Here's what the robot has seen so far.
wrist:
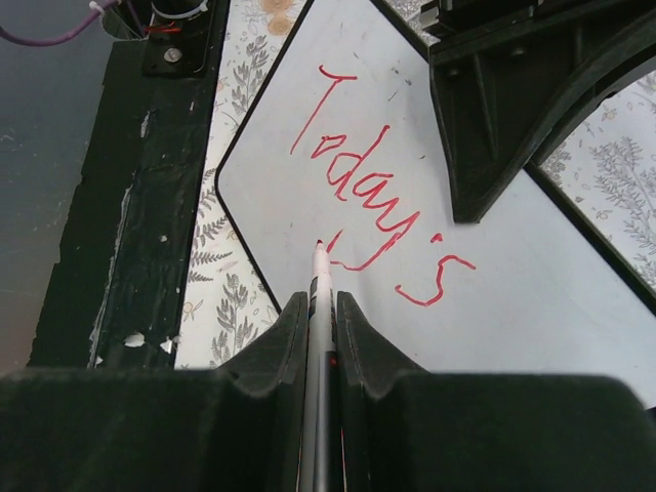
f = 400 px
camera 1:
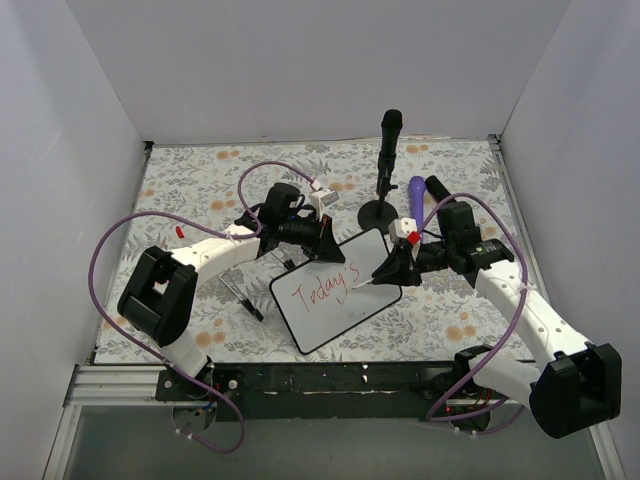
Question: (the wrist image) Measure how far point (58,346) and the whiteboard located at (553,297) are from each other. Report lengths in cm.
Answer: 35.9 centimeters

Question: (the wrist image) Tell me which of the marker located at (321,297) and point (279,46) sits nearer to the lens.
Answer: the marker located at (321,297)

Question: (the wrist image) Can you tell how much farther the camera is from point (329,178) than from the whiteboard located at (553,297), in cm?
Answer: 9.0 centimeters

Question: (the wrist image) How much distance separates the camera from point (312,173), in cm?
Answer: 28.0 centimeters

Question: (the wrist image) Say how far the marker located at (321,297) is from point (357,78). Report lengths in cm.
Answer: 16.1 centimeters

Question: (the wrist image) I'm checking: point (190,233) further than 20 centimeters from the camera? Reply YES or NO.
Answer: YES

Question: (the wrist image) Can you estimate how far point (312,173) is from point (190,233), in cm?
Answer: 14.4 centimeters

